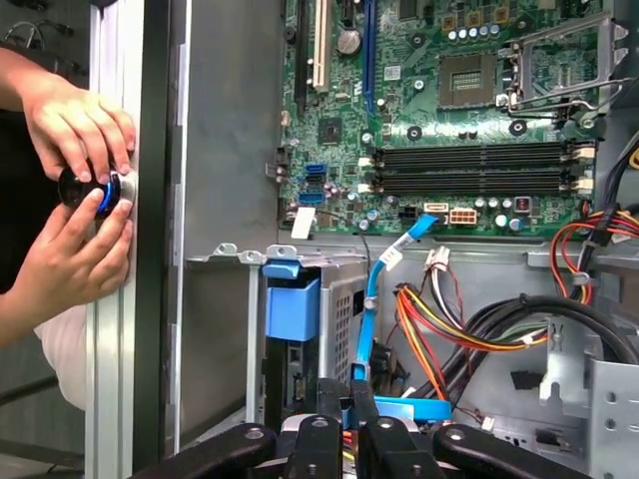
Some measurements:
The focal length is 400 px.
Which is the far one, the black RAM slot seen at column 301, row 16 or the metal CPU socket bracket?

the black RAM slot

